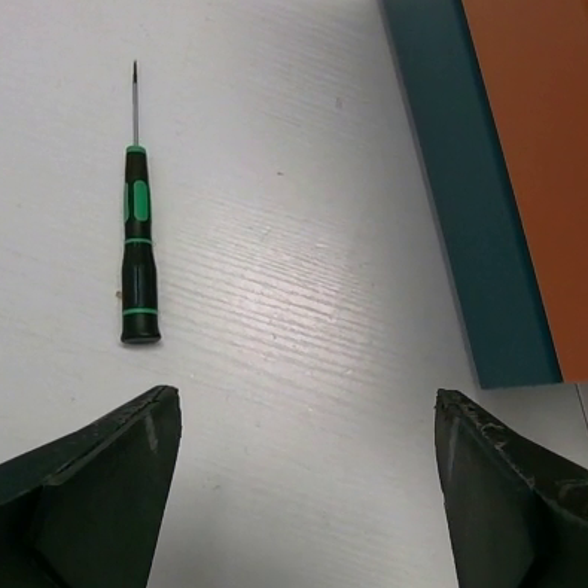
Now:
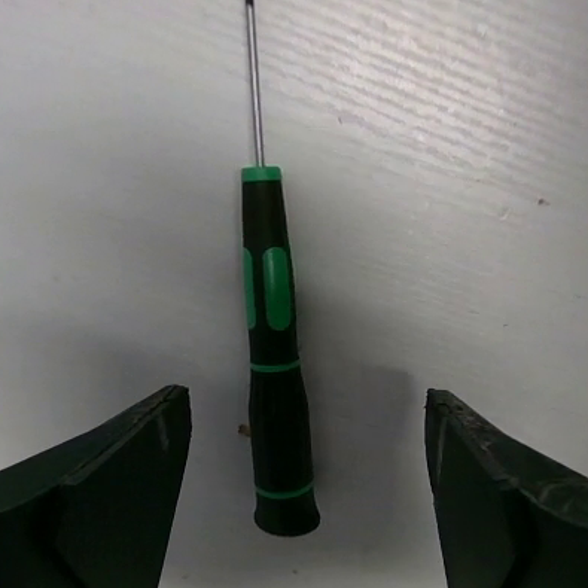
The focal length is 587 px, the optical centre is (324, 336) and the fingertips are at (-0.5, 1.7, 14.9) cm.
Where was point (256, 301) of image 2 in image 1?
[129, 206]
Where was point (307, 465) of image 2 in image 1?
[154, 300]
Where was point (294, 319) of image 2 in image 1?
[150, 218]
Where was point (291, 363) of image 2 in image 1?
[147, 239]
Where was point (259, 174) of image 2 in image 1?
[136, 149]
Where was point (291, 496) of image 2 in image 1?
[143, 312]
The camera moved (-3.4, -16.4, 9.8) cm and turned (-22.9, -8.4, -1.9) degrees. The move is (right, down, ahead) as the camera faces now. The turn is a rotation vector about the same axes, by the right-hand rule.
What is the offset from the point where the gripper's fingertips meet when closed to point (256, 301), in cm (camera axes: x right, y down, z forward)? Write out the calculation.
Same point in image 1: (129, 206)
Lens distortion: small
Corrected for the turn = (129, 206) rotated by (22.9, 8.4, 1.9) degrees = (203, -75)
Disparity in y = -75 - 301 = -376 px
Pixels from centre = -75 - 336 = -411 px
Depth = (focal length * move down - pixels from centre * move ahead) / disparity = (587 * (-16.4) - (-411) * 9.8) / (-376) = (-9626.8 - (-4027.8)) / (-376) = -5599 / (-376) = 14.9 cm
Right of the camera = (x - centre x) * depth / focal length = (256 - 324) * 14.9 / 587 = -1.7 cm
Down from the camera = (y - centre y) * depth / focal length = (301 - 336) * 14.9 / 587 = -0.9 cm
Offset = (right, down, depth) - fingertips = (-1.7, -0.9, 14.9) - (-0.5, 1.7, 14.9) = (-1.2, -2.6, 0.0) cm
Between the fingers? no
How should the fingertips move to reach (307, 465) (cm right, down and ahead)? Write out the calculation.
Same point in image 1: (154, 300)
Lens distortion: small
Corrected for the turn = (154, 300) rotated by (22.9, 8.4, 1.9) degrees = (237, 45)
Disparity in y = 45 - 465 = -420 px
Pixels from centre = 45 - 336 = -291 px
Depth = (focal length * move down - pixels from centre * move ahead) / disparity = (587 * (-16.4) - (-291) * 9.8) / (-420) = (-9626.8 - (-2851.8)) / (-420) = -6775 / (-420) = 16.1 cm
Right of the camera = (x - centre x) * depth / focal length = (307 - 324) * 16.1 / 587 = -0.5 cm
Down from the camera = (y - centre y) * depth / focal length = (465 - 336) * 16.1 / 587 = 3.5 cm
Offset = (right, down, depth) - fingertips = (-0.5, 3.5, 16.1) - (-0.5, 1.7, 14.9) = (0.0, 1.8, 1.2) cm
Between the fingers? no
